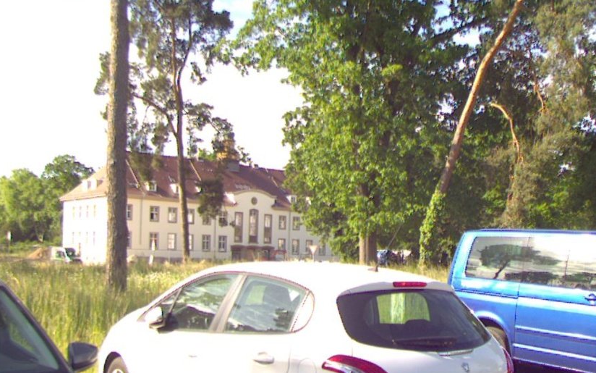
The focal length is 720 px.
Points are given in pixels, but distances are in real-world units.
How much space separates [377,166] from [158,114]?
20247mm

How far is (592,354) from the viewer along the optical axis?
816 centimetres

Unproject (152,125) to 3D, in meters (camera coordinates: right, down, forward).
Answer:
(-10.37, -4.13, 52.74)

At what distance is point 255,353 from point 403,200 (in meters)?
36.7

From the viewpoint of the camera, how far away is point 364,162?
136ft

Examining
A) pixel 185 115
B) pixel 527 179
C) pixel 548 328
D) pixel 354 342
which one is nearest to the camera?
pixel 354 342

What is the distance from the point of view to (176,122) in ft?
168

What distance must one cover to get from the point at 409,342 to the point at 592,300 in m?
5.07

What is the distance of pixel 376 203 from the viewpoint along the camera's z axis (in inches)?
1641

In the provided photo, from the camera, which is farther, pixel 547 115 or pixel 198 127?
pixel 198 127

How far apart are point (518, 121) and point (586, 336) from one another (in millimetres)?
32026

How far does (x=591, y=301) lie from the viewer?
27.1 ft

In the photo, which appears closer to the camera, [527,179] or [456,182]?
[527,179]

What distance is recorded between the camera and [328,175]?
41.4 m

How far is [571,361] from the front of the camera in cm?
837

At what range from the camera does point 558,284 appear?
8642 mm

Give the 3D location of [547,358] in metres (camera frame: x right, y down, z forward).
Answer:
(3.09, 2.03, 8.63)

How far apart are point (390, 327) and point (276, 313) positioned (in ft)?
2.44

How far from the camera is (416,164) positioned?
39549 millimetres

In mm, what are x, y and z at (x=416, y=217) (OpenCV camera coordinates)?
(7033, 1779, 42396)

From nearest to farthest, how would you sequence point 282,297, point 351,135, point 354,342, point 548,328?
1. point 354,342
2. point 282,297
3. point 548,328
4. point 351,135

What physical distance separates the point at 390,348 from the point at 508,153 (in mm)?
34672

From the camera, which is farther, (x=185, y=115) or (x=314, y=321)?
(x=185, y=115)
